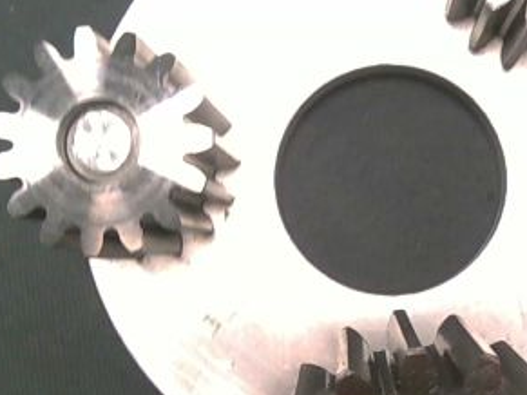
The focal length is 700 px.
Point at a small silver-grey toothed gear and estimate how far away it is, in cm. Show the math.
Position in the image: (113, 134)
Endpoints: (13, 143), (218, 139)
Apparent size = sqrt((218 - 13)**2 + (143 - 139)**2) = 205 px
Physical size ~ 3.6 cm
Distance = focal length * physical size / apparent size = 700 * 3.6 / 205 = 12.3 cm
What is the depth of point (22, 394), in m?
0.157
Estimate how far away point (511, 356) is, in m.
0.092
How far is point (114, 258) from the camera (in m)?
0.137
